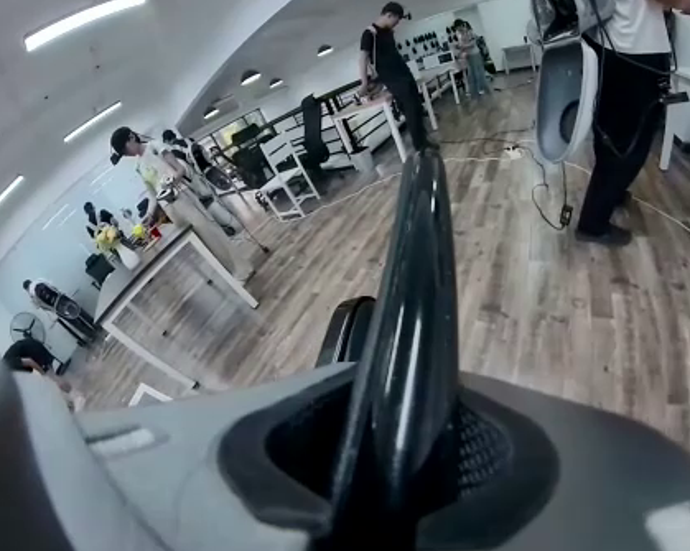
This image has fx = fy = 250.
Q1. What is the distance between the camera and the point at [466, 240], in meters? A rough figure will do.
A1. That's 1.38m.

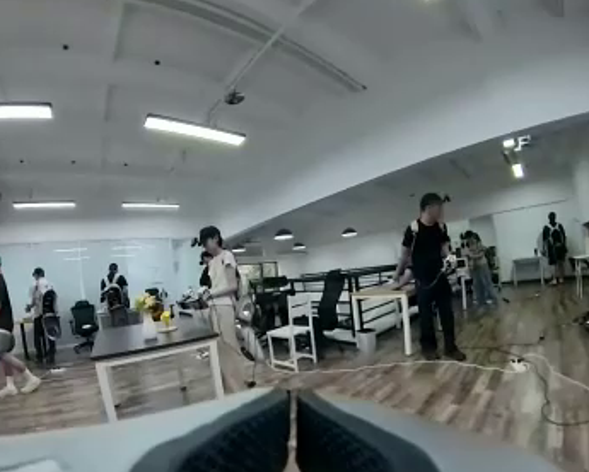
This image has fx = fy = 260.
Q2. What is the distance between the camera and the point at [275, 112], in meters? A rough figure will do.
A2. That's 3.93m.

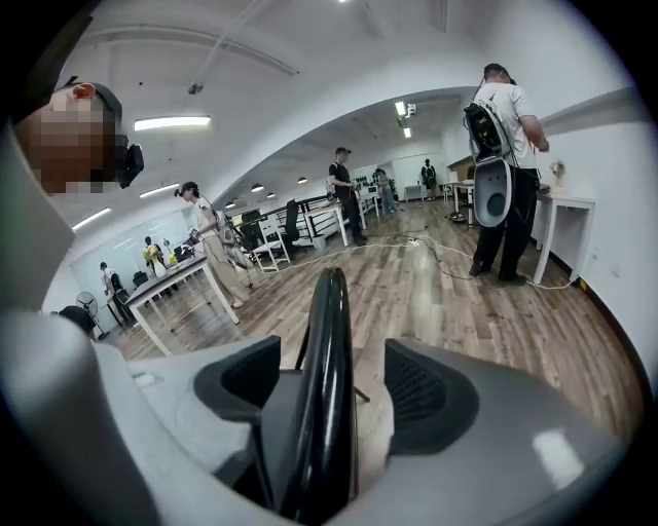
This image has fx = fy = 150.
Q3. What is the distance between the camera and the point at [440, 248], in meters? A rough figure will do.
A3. That's 1.86m.

